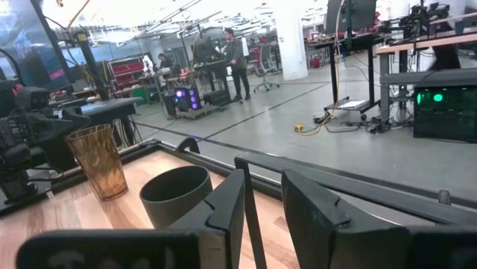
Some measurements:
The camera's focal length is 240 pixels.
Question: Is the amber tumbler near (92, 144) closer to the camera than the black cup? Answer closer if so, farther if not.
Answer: Farther

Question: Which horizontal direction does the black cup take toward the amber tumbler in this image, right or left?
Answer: Left

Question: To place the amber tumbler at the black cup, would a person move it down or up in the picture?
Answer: Down

